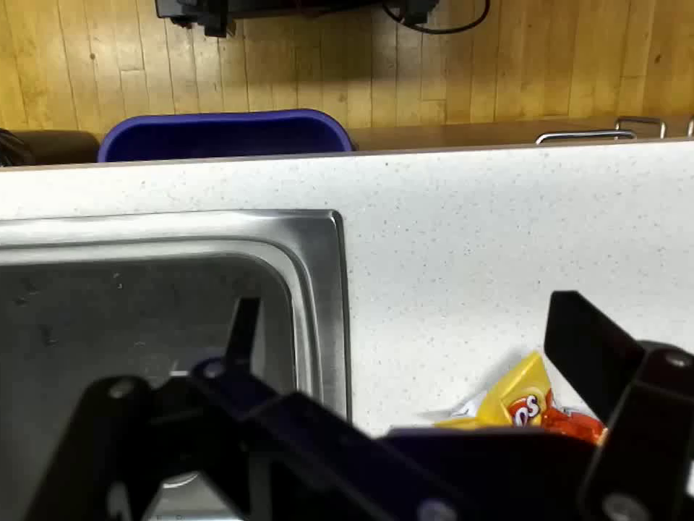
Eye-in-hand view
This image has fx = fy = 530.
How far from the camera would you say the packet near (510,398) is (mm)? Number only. 493
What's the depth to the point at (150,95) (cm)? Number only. 121.5
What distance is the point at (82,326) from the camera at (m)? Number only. 0.581
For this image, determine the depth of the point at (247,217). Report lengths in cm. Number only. 44.3
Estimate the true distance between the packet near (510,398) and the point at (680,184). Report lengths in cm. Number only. 23.0
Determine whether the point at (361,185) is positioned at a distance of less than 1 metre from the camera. yes
